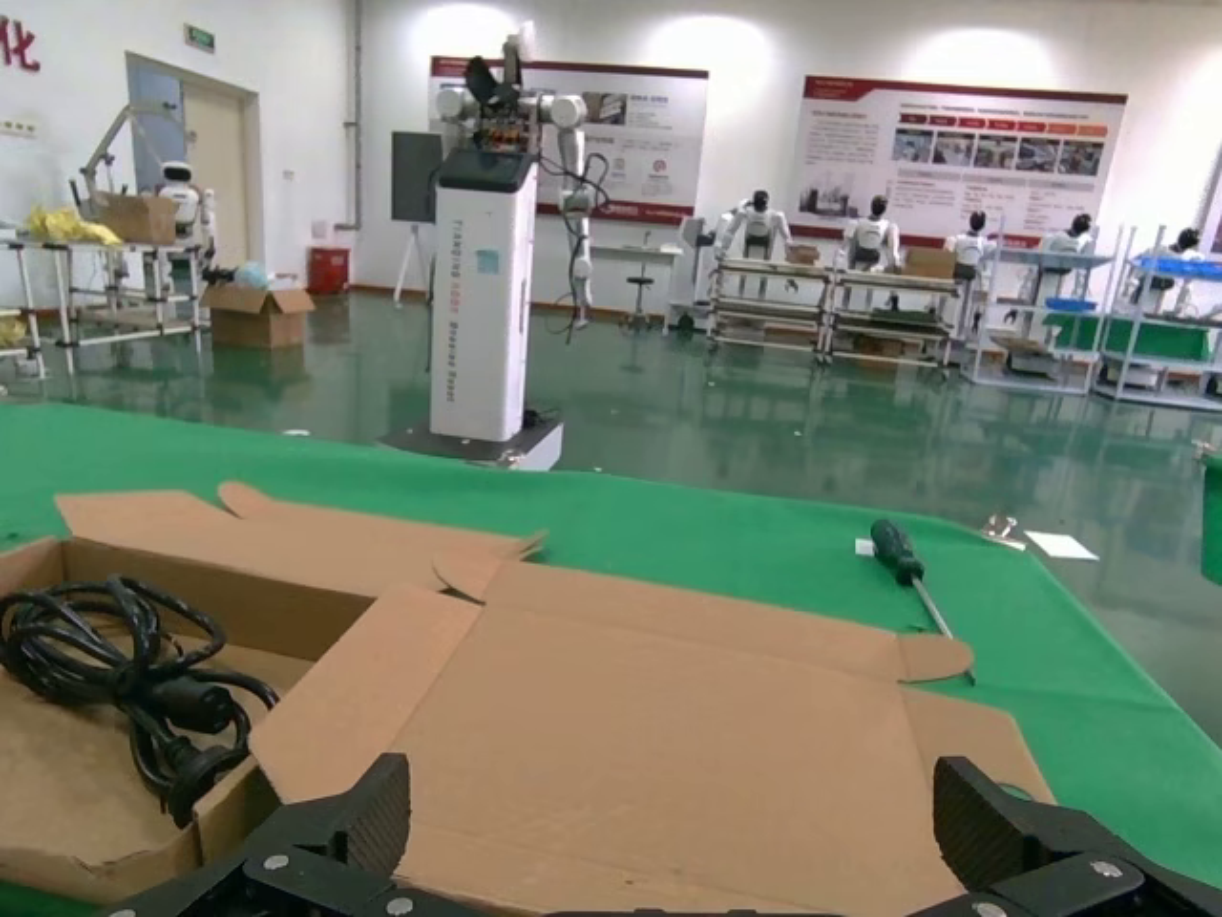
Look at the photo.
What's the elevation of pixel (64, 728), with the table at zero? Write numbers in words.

Zero millimetres.

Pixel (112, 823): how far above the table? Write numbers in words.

Zero millimetres.

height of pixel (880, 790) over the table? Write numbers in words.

Forty-eight millimetres.

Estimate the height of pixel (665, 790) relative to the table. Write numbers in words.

Forty-eight millimetres.

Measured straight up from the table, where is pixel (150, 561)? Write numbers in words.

Forty-three millimetres.

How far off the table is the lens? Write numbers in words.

Two hundred sixty-eight millimetres.

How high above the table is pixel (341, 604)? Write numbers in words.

Thirty-eight millimetres.

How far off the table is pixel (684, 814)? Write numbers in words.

Forty-seven millimetres.

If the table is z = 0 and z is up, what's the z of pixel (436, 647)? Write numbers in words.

Fifty-six millimetres.

